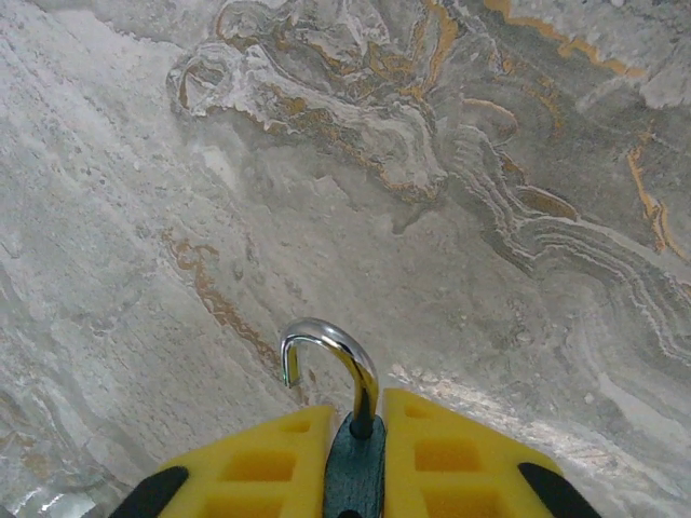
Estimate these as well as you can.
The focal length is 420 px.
Q1. Could you tell me how far apart the spot at [226, 213] and the shackle at pixel [341, 343] really are?
A1. 3.6 inches

Q2. Kindly provide the distance between the table at pixel [518, 140] and the padlock at pixel [354, 469].
A2. 3.6 inches

Q3. Depth reading at the padlock at pixel [354, 469]?
A3. 2.8 inches

Q4. Compute the depth of the spot at [249, 152] in camera coordinates.
A4. 5.7 inches

Q5. Could you estimate how far the table at pixel [518, 140] is from the camera?
A5. 4.4 inches

